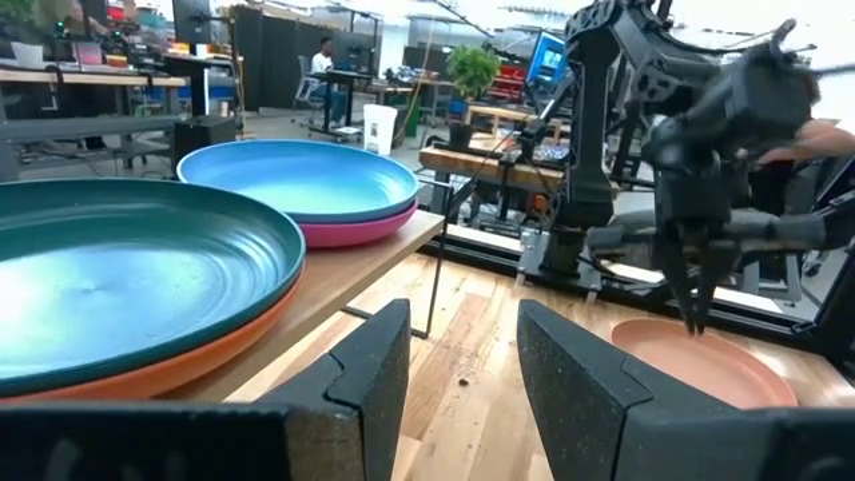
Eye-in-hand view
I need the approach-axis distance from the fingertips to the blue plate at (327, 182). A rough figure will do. about 0.33 m
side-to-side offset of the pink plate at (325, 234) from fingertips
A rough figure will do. left: 0.09 m
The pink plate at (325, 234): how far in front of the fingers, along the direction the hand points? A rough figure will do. about 0.19 m
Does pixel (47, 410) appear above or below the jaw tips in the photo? below
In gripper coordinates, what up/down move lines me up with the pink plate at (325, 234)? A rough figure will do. down: 0.04 m
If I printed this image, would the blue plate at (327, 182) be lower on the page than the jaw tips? no
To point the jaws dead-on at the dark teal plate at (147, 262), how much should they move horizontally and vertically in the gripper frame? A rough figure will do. left: 0.17 m and down: 0.04 m
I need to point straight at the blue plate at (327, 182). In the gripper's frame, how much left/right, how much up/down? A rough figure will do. left: 0.11 m and down: 0.03 m
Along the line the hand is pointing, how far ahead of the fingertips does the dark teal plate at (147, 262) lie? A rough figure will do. about 0.13 m
